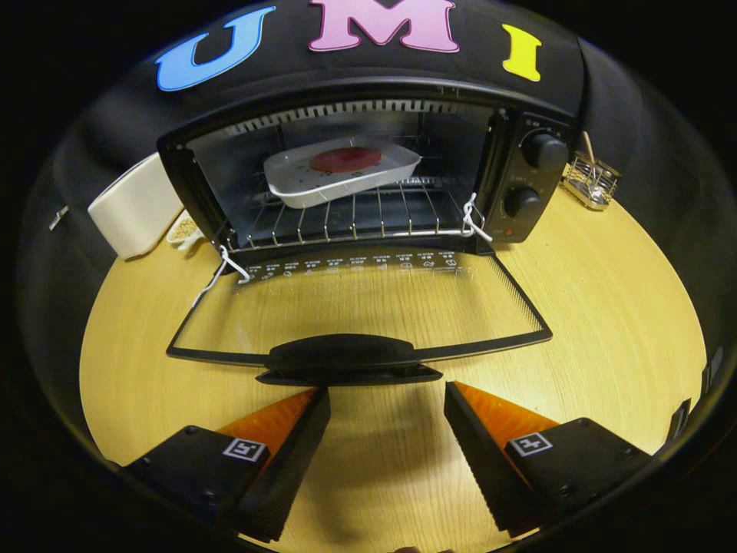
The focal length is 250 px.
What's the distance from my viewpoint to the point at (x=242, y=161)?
0.223 m
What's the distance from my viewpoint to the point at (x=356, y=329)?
0.211 m
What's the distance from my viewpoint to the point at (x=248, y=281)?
0.253 m
